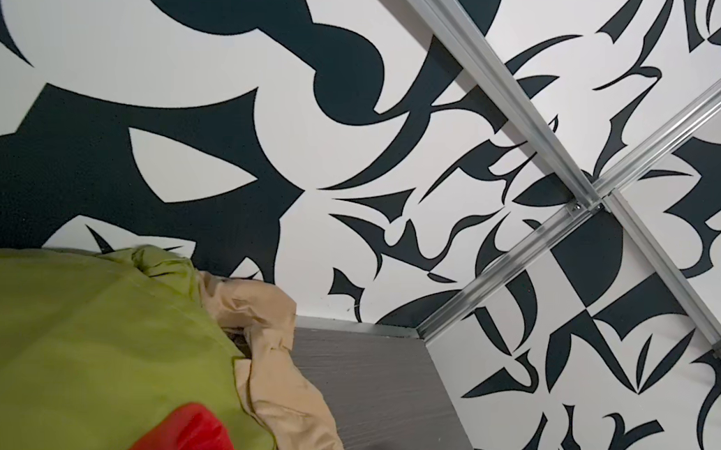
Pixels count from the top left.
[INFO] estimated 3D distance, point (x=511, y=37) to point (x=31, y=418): 19.2 in
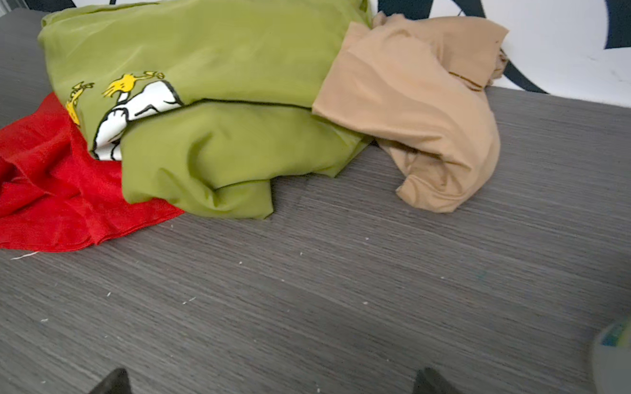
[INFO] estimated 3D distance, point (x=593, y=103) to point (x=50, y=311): 19.6 in
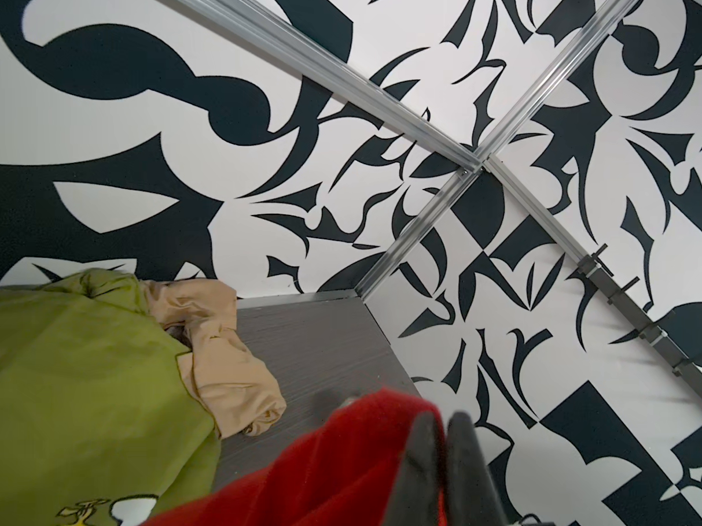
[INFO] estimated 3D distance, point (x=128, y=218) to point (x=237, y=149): 5.6 in
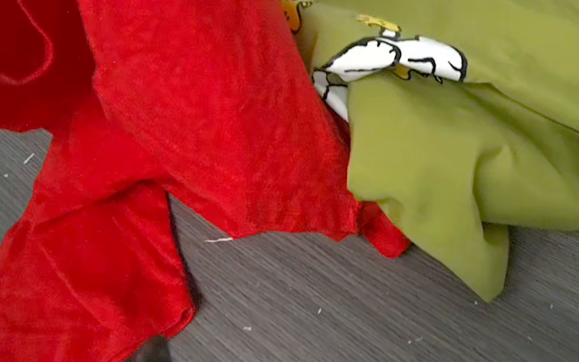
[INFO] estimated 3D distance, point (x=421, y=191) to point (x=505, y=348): 4.0 in
